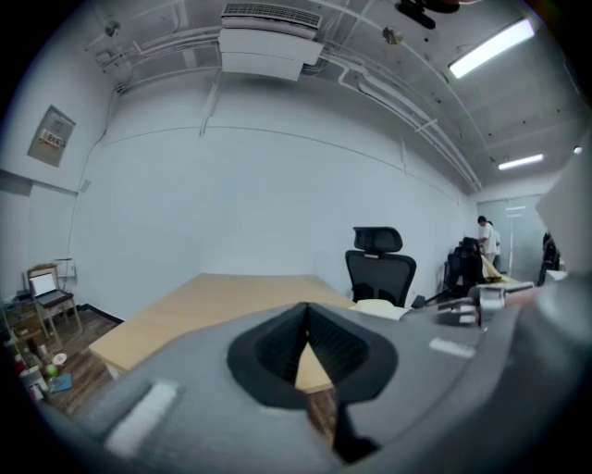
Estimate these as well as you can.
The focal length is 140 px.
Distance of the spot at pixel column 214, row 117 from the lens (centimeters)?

The camera is 110.0 centimeters from the spot at pixel column 214, row 117.

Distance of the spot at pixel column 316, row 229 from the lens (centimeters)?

The camera is 132.4 centimeters from the spot at pixel column 316, row 229.

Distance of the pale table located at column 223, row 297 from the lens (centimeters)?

The camera is 66.0 centimeters from the pale table located at column 223, row 297.

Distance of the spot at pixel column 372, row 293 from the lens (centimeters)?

The camera is 94.4 centimeters from the spot at pixel column 372, row 293.

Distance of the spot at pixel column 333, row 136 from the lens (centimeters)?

The camera is 144.0 centimeters from the spot at pixel column 333, row 136.

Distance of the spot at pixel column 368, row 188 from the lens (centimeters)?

The camera is 152.0 centimeters from the spot at pixel column 368, row 188.

